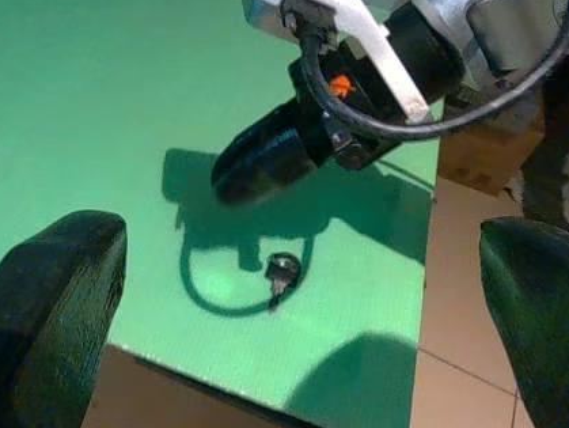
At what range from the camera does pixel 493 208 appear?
1.168 m

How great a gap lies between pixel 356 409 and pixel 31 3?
41.4cm

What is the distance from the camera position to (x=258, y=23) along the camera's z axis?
22.5cm

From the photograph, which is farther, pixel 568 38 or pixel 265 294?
pixel 265 294

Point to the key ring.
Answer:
(280, 268)

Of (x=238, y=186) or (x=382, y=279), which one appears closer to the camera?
(x=238, y=186)

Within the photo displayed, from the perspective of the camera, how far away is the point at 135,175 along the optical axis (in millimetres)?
366

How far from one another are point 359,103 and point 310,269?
137mm

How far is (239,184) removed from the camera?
0.960 feet

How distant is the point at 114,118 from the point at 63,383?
0.348 metres

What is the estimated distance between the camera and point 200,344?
30.7cm

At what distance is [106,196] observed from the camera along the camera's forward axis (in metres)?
0.350

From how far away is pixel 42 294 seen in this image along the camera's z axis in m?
0.067

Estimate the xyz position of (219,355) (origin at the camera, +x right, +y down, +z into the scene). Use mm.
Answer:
(-36, 78, 306)

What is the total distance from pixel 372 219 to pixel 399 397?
0.408 feet

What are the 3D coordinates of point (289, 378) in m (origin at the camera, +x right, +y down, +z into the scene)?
(0.003, 0.091, 0.309)

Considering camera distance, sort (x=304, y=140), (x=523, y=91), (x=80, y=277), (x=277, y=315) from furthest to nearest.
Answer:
1. (x=277, y=315)
2. (x=304, y=140)
3. (x=523, y=91)
4. (x=80, y=277)

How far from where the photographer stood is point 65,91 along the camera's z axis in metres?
0.400
